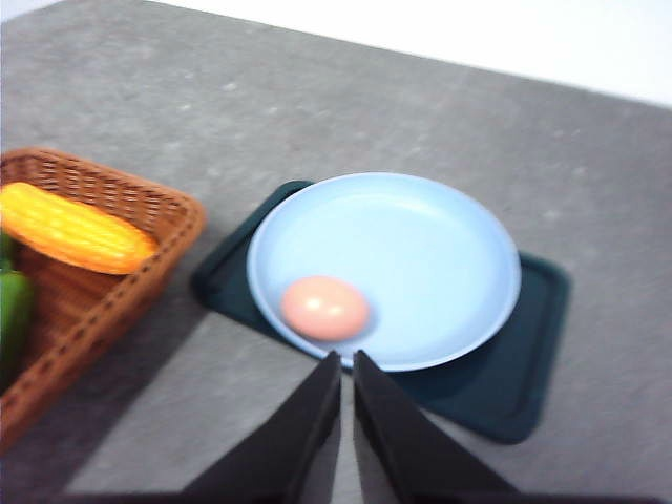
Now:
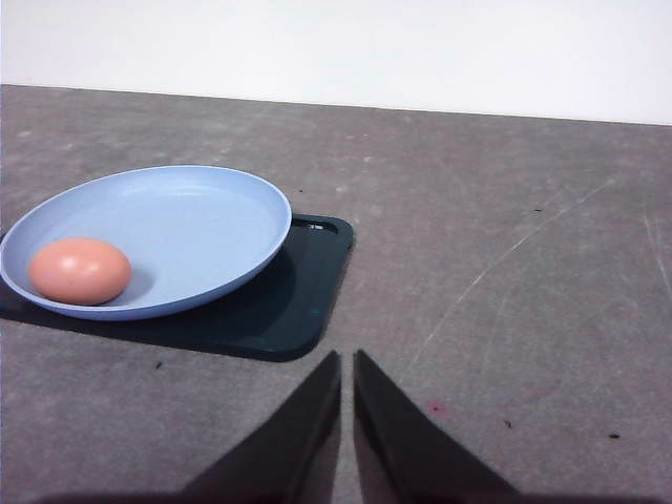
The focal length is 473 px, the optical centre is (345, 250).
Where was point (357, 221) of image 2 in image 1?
[572, 265]
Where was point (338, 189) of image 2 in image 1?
[549, 214]
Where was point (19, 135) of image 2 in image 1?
[225, 88]
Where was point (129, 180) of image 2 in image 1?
[347, 184]
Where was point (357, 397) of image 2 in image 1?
on the gripper
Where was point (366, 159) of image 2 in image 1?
[579, 170]
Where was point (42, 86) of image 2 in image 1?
[236, 17]
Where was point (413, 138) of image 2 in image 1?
[633, 145]
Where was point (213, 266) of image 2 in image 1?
[431, 308]
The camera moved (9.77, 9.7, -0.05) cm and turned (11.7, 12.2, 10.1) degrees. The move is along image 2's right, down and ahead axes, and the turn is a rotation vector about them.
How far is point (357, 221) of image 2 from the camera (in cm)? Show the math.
In image 1: (572, 265)
Lens distortion: small
Corrected for the turn = (572, 265) rotated by (-11.7, -12.2, -10.1) degrees = (469, 329)
Disparity in x = 469 - 357 = 112 px
Pixels from centre = 469 - 345 = 124 px
Depth = (focal length * move right - pixels from centre * move ahead) / disparity = (473 * 9.77 - 124 * (-0.05)) / 112 = (4621.21 - (-6.2)) / 112 = 4627.41 / 112 = 41.3 cm
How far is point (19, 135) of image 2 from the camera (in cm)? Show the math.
In image 1: (225, 88)
Lens distortion: small
Corrected for the turn = (225, 88) rotated by (-11.7, -12.2, -10.1) degrees = (98, 214)
Disparity in x = 98 - 19 = 79 px
Pixels from centre = 98 - 345 = -247 px
Depth = (focal length * move right - pixels from centre * move ahead) / disparity = (473 * 9.77 - (-247) * (-0.05)) / 79 = (4621.21 - 12.35) / 79 = 4608.86 / 79 = 58.3 cm
